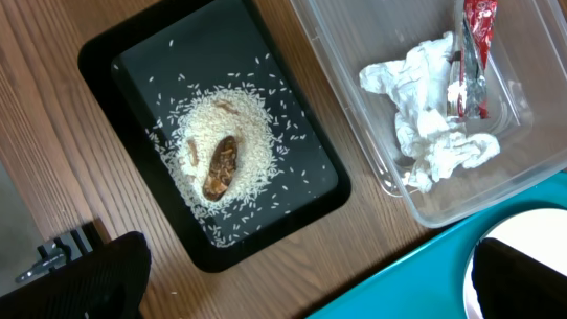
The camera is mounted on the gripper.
[request] What side-to-side motion aligns the claw with the white plate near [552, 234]?
[reply] 28.2 cm to the right
[request] Give the sideways, vertical and forward/back distances from the fingertips to the black tray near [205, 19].
[reply] 11.7 cm to the left, 2.0 cm up, 31.3 cm forward
[request] Would moving the gripper 9 cm in its pointing direction leave it still before the white plate? Reply YES or NO.
[reply] YES
